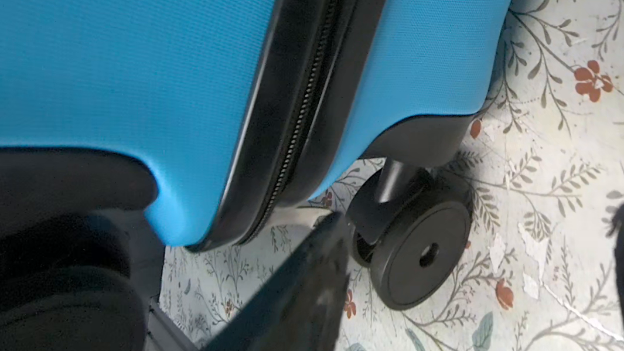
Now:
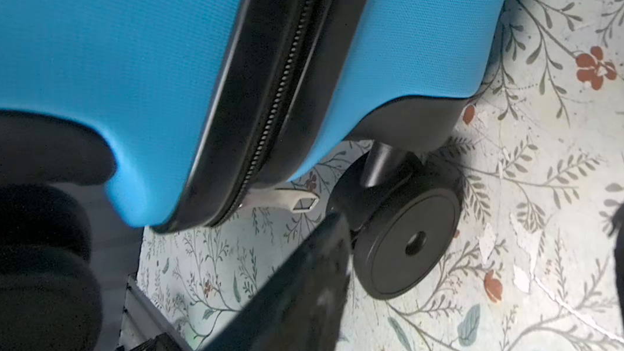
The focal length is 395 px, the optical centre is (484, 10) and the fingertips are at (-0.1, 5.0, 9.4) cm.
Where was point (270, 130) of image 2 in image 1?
[293, 153]
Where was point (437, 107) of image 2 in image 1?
[445, 124]
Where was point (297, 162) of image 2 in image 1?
[317, 181]
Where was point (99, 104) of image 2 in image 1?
[145, 137]
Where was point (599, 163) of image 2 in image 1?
[600, 171]
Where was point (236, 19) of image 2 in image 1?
[261, 52]
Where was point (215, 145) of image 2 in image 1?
[245, 167]
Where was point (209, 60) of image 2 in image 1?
[237, 93]
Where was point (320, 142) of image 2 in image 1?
[337, 161]
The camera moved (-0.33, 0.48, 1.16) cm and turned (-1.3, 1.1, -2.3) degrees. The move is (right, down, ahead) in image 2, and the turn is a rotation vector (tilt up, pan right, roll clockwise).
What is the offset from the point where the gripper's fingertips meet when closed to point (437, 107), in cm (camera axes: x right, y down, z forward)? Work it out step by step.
Match in image 1: (445, 124)
Lens distortion: small
With the camera's turn undone = (445, 124) rotated by (1.3, -1.1, 2.3) degrees = (433, 113)
Parallax in y = 113 − 107 = 6 px, too small to triangulate
Depth by eye ≈ 16.7 cm
Right of the camera ≈ -2.0 cm
Down from the camera ≈ 3.8 cm
From the fingertips = (right, down, depth) − fingertips = (-2.0, 3.8, 16.7) − (-0.1, 5.0, 9.4) = (-1.9, -1.2, 7.3) cm
If I closed now, would that point be between the fingertips? no
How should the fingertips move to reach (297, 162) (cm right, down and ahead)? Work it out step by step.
Match in image 1: (317, 181)
Lens distortion: small
With the camera's turn undone = (317, 181) rotated by (1.3, -1.1, 2.3) degrees = (303, 165)
Parallax in x = 303 − 297 = 6 px, too small to triangulate
Depth by eye ≈ 13.1 cm
Right of the camera ≈ -6.2 cm
Down from the camera ≈ 4.7 cm
From the fingertips = (right, down, depth) − fingertips = (-6.2, 4.7, 13.1) − (-0.1, 5.0, 9.4) = (-6.1, -0.3, 3.7) cm
If I closed now, would that point be between the fingertips? no
